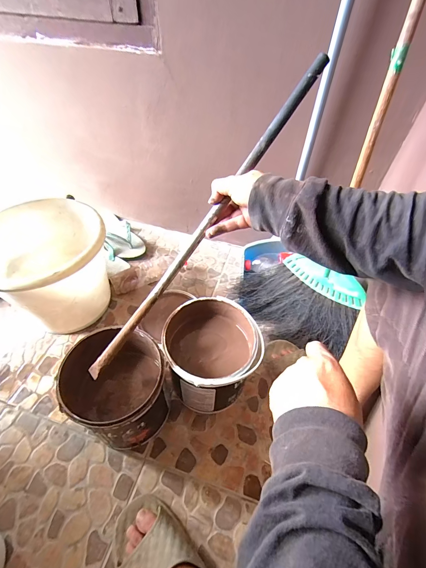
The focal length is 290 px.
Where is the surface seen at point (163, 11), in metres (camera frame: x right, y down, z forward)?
(-0.108, -0.587, 0.608)

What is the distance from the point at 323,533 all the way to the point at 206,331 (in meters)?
0.47

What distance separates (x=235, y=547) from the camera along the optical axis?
1.610ft

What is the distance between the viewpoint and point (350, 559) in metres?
0.16

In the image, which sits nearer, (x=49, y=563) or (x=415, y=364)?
(x=415, y=364)

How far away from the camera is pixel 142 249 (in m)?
0.96

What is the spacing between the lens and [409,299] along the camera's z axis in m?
0.37

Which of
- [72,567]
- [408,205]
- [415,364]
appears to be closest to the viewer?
[408,205]

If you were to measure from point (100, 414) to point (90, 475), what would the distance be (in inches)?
4.97

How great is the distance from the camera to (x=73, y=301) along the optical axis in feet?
2.16

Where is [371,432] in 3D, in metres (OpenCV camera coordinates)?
(0.293, 0.274, 0.533)

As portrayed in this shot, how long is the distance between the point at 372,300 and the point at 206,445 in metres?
0.43

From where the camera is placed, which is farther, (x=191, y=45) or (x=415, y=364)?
(x=191, y=45)

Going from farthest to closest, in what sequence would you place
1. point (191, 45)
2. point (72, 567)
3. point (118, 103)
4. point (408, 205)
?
point (118, 103)
point (191, 45)
point (72, 567)
point (408, 205)

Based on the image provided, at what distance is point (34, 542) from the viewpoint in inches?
19.39

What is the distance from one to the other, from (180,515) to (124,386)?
9.83 inches

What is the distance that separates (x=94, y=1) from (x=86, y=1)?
0.078ft

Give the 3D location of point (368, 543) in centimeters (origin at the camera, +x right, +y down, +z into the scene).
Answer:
(8.9, 14.9, 16.6)

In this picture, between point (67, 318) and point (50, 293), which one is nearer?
point (50, 293)

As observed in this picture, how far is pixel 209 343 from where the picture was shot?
60.1 centimetres

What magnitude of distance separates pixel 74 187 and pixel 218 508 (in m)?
1.05

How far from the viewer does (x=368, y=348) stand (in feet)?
1.53

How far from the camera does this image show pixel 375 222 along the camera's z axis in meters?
0.30
